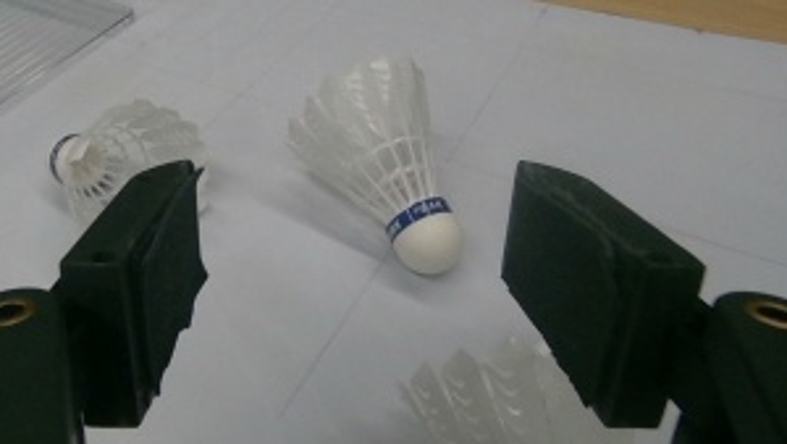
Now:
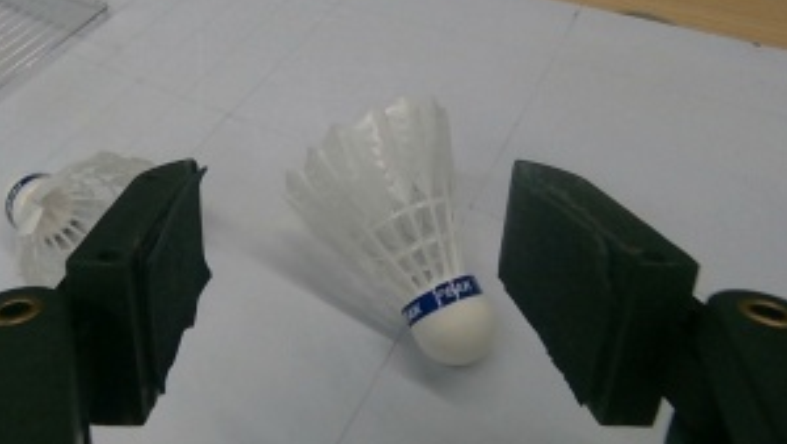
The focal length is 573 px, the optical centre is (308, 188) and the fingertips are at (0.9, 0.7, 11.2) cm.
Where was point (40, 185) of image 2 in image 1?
[79, 142]
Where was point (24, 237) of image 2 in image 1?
[65, 190]
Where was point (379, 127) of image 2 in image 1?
[364, 77]
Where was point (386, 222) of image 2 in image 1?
[371, 153]
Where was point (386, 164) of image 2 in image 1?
[370, 107]
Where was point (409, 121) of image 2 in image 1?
[390, 73]
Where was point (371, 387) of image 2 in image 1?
[358, 300]
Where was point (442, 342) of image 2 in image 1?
[418, 254]
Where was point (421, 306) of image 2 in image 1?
[400, 221]
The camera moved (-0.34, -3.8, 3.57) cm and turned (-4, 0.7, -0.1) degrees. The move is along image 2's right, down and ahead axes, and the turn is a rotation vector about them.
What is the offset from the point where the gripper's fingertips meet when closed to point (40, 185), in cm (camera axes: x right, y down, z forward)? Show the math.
Same point in image 1: (79, 142)
Lens distortion: small
Corrected for the turn = (79, 142) rotated by (4, -0.7, 0.1) degrees = (69, 101)
Parallax in y = 101 − 185 = -84 px
Pixels from centre = 101 − 188 = -87 px
Depth = (focal length × move down − pixels from centre × move ahead) ÷ parallax = (573 × (-3.8) − (-87) × 3.57) ÷ (-84) = (-2177.4 − (-310.59)) ÷ (-84) = -1866.81 ÷ (-84) = 22.2 cm
Right of the camera = (x − centre x) × depth ÷ focal length = (40 − 308) × 22.2 ÷ 573 = -10.4 cm
Down from the camera = (y − centre y) × depth ÷ focal length = (185 − 188) × 22.2 ÷ 573 = -0.1 cm
Offset = (right, down, depth) − fingertips = (-10.4, -0.1, 22.2) − (0.9, 0.7, 11.2) = (-11.3, -0.8, 11.0) cm
Between the fingers? no
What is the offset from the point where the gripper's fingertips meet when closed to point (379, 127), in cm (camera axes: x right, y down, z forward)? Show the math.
Same point in image 1: (364, 77)
Lens distortion: small
Corrected for the turn = (364, 77) rotated by (4, -0.7, 0.1) degrees = (358, 35)
Parallax in y = 35 − 127 = -92 px
Pixels from centre = 35 − 188 = -153 px
Depth = (focal length × move down − pixels from centre × move ahead) ÷ parallax = (573 × (-3.8) − (-153) × 3.57) ÷ (-92) = (-2177.4 − (-546.21)) ÷ (-92) = -1631.19 ÷ (-92) = 17.7 cm
Right of the camera = (x − centre x) × depth ÷ focal length = (379 − 308) × 17.7 ÷ 573 = 2.2 cm
Down from the camera = (y − centre y) × depth ÷ focal length = (127 − 188) × 17.7 ÷ 573 = -1.9 cm
Offset = (right, down, depth) − fingertips = (2.2, -1.9, 17.7) − (0.9, 0.7, 11.2) = (1.3, -2.6, 6.5) cm
Between the fingers? no
